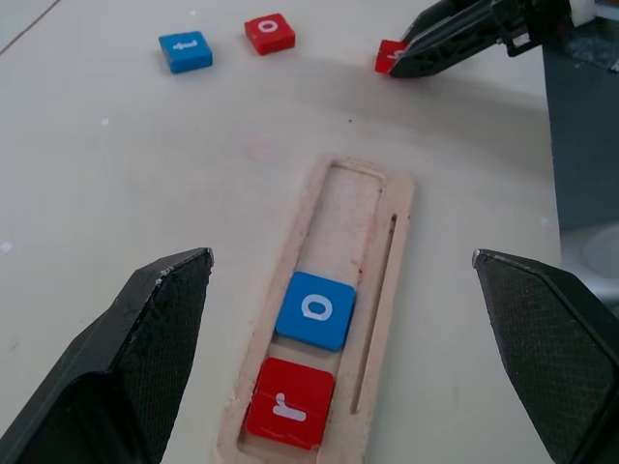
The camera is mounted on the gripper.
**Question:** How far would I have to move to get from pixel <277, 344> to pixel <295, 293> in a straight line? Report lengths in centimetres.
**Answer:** 2.5

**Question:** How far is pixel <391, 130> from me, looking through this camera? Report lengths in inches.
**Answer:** 9.7

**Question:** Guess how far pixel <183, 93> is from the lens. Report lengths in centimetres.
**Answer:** 25.1

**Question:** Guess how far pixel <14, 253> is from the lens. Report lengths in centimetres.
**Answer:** 18.3

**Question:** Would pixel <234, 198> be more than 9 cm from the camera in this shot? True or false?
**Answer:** true

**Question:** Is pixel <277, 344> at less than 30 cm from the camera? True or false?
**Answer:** true

